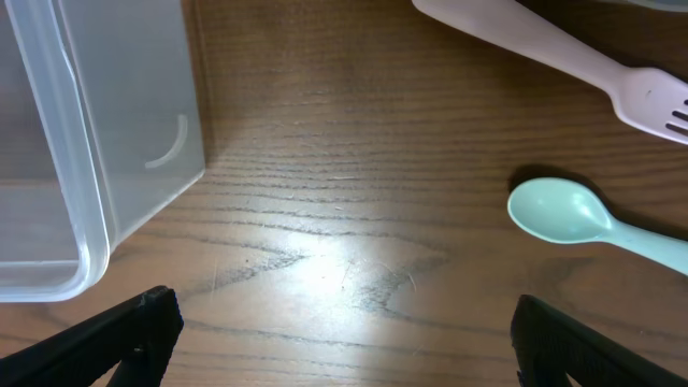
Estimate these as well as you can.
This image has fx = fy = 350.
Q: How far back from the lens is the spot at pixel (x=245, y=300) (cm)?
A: 22.3 centimetres.
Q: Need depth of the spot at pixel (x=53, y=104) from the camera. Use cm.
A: 8.7 centimetres.
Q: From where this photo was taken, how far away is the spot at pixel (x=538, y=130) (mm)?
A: 175 millimetres.
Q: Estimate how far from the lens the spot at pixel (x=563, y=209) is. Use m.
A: 0.178 metres.
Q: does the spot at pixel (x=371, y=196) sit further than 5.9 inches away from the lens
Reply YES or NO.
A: YES.
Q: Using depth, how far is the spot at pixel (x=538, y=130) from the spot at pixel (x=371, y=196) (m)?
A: 0.091 metres.
